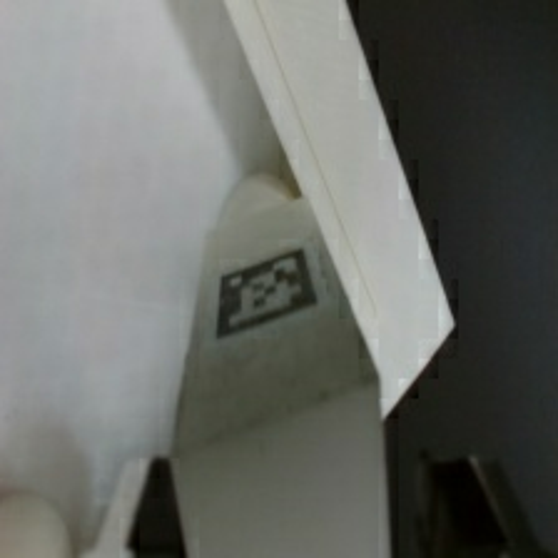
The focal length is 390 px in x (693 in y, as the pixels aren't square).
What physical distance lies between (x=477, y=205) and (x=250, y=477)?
0.129m

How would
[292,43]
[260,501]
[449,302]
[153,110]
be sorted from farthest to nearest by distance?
1. [449,302]
2. [153,110]
3. [292,43]
4. [260,501]

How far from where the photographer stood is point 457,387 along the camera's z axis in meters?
0.169

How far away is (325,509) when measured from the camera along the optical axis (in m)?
0.062

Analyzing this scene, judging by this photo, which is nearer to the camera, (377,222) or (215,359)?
(215,359)

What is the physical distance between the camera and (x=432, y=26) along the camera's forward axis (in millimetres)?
141

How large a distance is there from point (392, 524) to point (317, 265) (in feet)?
0.385

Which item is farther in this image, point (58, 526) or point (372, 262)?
point (58, 526)

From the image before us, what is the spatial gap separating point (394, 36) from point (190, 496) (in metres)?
0.117

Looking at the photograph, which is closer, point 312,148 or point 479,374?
point 312,148

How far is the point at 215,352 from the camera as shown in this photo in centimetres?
7.5

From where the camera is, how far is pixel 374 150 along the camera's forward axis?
0.119m

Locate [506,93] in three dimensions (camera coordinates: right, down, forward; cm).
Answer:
(8.4, -3.8, 14.9)

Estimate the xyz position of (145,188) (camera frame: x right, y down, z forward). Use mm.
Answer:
(-48, -17, 137)

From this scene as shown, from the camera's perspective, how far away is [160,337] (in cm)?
14.7

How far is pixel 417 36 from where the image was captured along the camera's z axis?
0.141 meters

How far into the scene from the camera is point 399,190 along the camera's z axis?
0.401 feet

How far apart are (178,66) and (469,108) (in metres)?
0.106

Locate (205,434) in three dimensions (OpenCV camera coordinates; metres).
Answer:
(-0.012, 0.014, 0.060)

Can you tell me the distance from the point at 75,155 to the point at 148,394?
54mm

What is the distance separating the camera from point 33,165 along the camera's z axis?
0.131 meters

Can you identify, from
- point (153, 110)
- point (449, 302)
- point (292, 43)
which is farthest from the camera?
point (449, 302)
